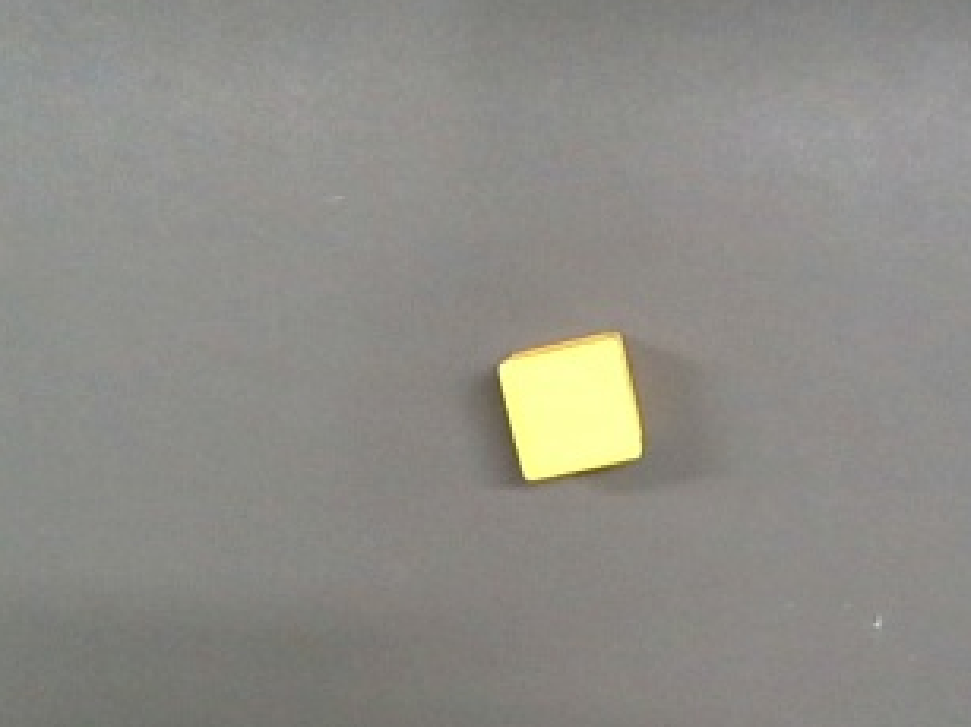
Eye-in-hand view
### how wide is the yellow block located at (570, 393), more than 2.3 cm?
yes

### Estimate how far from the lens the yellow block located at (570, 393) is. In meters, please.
roughly 0.497 m

